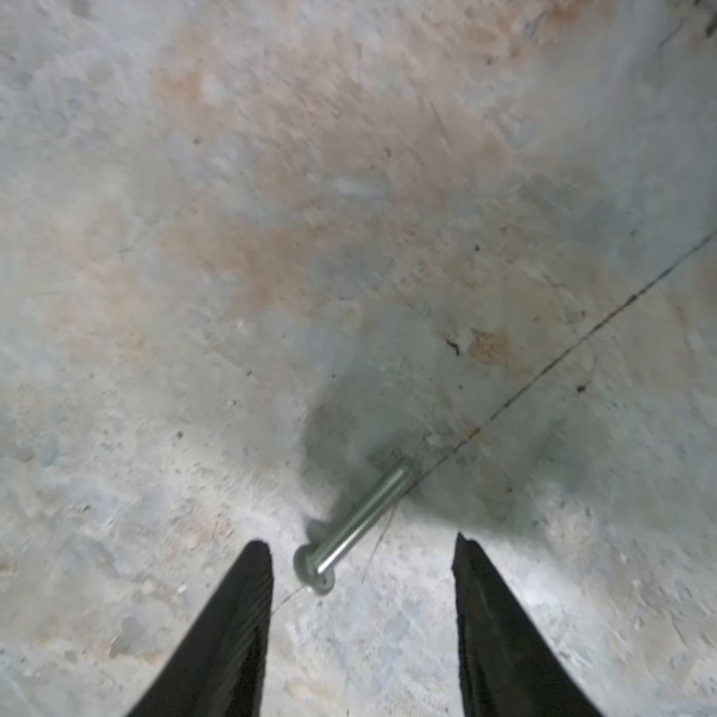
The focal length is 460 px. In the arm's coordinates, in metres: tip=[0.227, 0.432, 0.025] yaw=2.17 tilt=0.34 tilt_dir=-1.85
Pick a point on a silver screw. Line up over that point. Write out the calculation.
Silver screw: pixel (321, 555)
Going straight down, the gripper lands at: (365, 515)
Error right in the picture: about -0.012 m
Error up in the picture: about -0.012 m
Picture right, in the arm's axes = (cos(yaw), sin(yaw)) = (cos(2.17), sin(2.17)) = (-0.564, 0.826)
Picture up, in the arm's axes = (-sin(yaw), cos(yaw)) = (-0.826, -0.564)
Move = error right * picture right + error up * picture up = -0.012 * (-0.564, 0.826) + (-0.012) * (-0.826, -0.564) = (0.017, -0.003) m
New position = tip + move = (0.227, 0.432) + (0.017, -0.003) = (0.244, 0.429) m
Length of the move = sqrt(0.017^2 + (-0.003)^2) = 0.017 m
Lined up before the move (within 0.02 m)? 0.017 < 0.02, so yes
